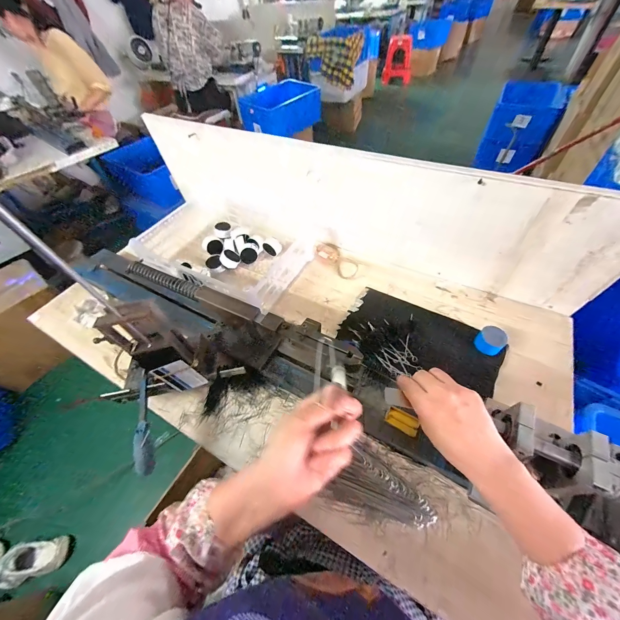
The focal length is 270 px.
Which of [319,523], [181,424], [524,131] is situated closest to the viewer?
[319,523]

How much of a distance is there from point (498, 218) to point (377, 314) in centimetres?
30.0

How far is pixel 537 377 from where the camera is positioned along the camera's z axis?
0.52 m

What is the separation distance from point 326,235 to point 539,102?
2324mm

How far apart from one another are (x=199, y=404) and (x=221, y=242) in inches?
18.31

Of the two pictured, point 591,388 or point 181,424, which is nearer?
point 181,424

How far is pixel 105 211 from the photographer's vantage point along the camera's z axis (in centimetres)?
222.0

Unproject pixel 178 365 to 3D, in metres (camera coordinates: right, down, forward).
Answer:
(-0.212, 0.090, 0.429)

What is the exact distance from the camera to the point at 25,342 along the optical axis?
136.9 cm

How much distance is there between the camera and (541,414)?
0.49 m

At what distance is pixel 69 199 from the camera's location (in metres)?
1.84

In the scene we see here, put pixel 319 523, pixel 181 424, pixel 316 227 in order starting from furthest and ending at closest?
pixel 316 227 → pixel 181 424 → pixel 319 523

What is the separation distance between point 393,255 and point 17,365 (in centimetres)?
193.6

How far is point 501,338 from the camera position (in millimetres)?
527

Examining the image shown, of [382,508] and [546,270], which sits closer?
[382,508]

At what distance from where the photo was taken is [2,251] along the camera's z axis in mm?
1373

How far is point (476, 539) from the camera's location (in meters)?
0.38

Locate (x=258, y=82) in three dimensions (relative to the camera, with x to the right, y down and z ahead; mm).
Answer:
(-407, -1810, 2120)

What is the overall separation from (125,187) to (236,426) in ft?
7.74

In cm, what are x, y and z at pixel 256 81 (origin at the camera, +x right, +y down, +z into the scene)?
(-42.4, -179.6, 209.5)

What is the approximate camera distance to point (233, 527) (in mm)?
271

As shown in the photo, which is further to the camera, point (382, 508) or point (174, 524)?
point (382, 508)

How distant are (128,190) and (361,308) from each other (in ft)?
7.52
